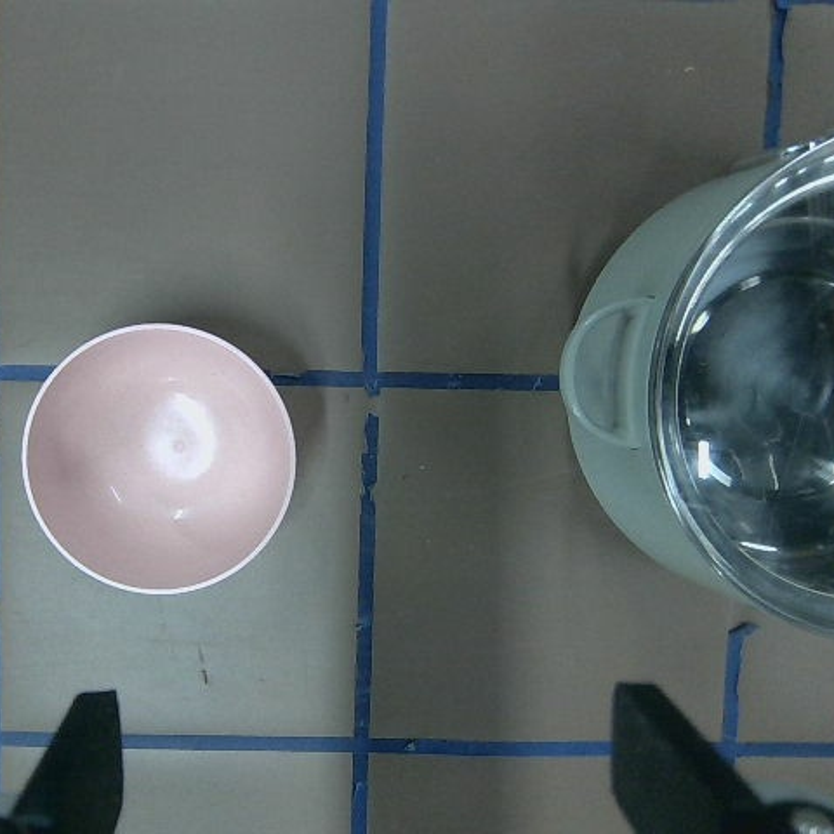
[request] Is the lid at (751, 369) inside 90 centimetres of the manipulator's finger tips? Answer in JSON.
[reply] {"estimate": true}
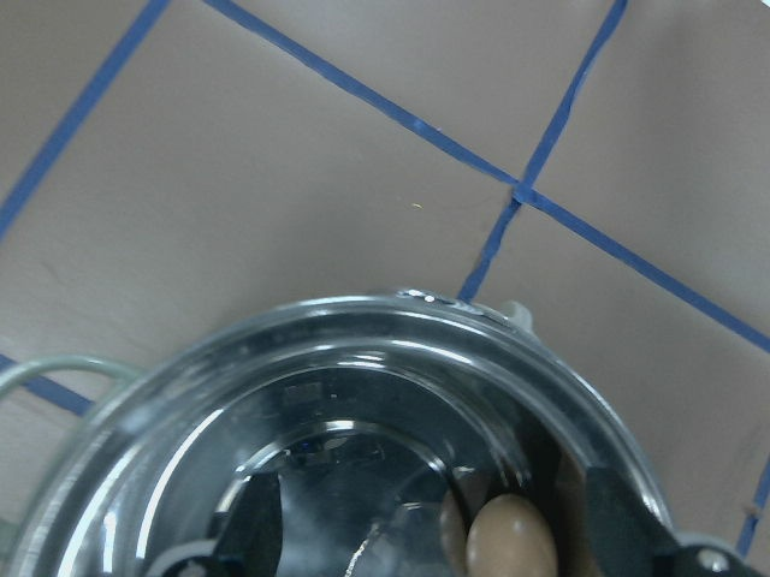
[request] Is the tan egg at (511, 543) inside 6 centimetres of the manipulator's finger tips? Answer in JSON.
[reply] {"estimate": false}
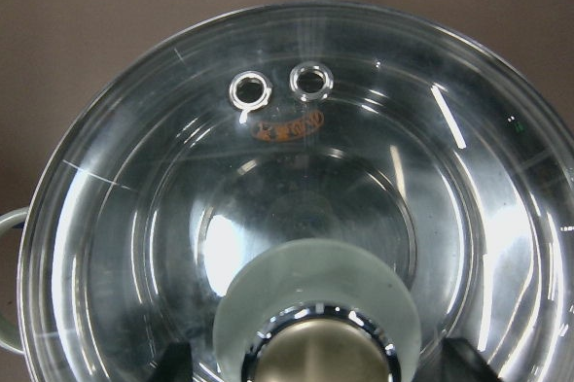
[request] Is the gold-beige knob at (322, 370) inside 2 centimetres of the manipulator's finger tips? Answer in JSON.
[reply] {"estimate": false}
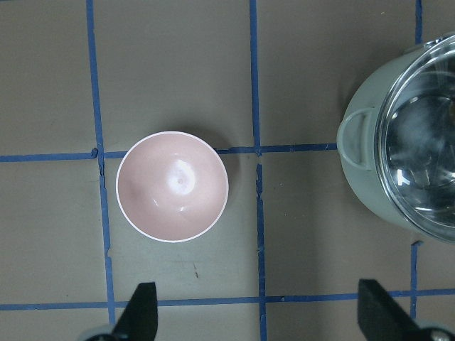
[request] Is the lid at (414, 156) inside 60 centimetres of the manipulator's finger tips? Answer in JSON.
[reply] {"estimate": true}
